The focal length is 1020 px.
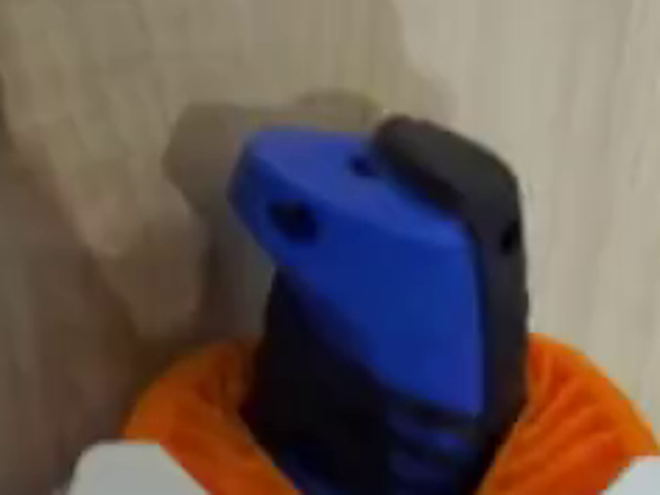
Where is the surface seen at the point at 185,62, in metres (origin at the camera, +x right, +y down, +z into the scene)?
(-0.024, -0.031, 0.173)

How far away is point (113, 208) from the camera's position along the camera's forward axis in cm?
17.7

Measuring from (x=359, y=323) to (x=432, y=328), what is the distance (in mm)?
12

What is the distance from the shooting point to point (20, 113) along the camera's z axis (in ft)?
0.527

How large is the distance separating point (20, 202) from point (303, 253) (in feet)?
0.153

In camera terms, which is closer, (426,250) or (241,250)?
(426,250)

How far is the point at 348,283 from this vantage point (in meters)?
0.157

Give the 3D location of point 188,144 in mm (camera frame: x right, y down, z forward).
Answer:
(-24, -18, 180)

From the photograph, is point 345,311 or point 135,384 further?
point 135,384

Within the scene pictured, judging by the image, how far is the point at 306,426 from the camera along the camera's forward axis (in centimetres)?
16.8

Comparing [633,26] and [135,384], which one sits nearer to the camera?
[135,384]

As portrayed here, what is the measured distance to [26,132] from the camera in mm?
162

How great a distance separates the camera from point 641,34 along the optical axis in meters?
0.241

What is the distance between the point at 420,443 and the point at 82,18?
84 mm

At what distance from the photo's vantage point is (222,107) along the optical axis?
0.595 ft

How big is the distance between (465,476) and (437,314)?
2.9 centimetres

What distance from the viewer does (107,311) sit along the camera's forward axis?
0.608 ft
